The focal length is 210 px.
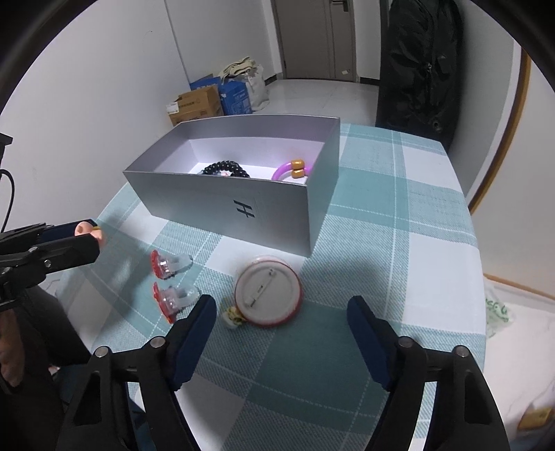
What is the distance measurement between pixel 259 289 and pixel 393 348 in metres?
0.084

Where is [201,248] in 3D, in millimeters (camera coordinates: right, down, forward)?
(-67, 6, 167)

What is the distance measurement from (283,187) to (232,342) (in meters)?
0.096

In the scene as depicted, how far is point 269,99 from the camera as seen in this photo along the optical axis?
153.7 centimetres

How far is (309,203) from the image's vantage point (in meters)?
0.109

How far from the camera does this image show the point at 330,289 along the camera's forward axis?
0.133 metres

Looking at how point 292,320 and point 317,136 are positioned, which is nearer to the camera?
point 292,320

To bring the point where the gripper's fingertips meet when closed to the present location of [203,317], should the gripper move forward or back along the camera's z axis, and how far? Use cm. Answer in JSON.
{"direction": "back", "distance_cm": 3.6}

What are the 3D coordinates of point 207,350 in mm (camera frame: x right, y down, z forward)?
(-47, 69, 117)

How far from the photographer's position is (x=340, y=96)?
4.792 feet

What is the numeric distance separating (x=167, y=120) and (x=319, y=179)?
1.276 meters

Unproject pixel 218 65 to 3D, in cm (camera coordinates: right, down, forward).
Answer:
(-48.1, -132.3, 114.9)

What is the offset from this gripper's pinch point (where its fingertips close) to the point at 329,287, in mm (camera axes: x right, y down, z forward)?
(29, -6, 4)

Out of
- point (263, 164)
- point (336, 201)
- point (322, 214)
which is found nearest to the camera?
point (322, 214)

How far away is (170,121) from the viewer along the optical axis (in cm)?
99.7

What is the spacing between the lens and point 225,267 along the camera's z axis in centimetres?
15.3

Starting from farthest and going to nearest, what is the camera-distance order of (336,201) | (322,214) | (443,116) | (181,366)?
(443,116)
(336,201)
(322,214)
(181,366)

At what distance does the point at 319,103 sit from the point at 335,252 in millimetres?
1641

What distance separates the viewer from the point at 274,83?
1900mm

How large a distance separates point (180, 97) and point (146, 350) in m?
1.358

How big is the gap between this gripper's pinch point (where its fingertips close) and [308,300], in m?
0.015

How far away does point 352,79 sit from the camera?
174.6cm

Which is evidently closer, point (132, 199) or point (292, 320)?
point (292, 320)

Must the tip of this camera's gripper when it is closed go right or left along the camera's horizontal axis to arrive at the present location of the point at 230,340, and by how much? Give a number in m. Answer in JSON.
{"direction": "left", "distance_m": 0.034}

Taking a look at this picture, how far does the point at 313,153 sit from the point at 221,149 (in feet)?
0.347

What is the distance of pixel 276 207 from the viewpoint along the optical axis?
118 millimetres

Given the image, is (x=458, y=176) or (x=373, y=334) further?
(x=458, y=176)
